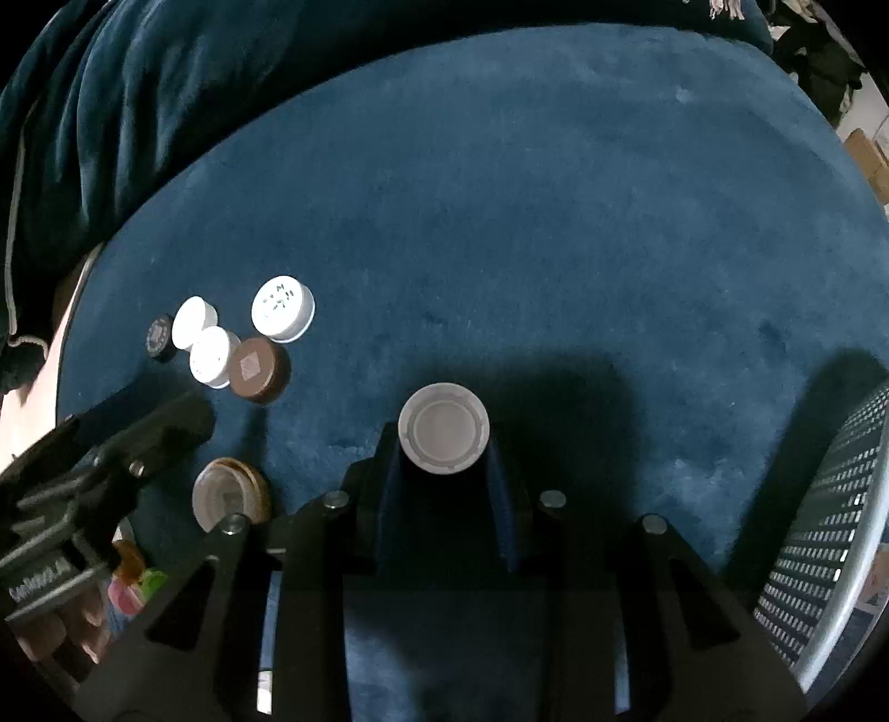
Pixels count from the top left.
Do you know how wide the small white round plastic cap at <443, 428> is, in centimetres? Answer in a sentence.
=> Side to side, the width of the small white round plastic cap at <443, 428> is about 3.1 cm.
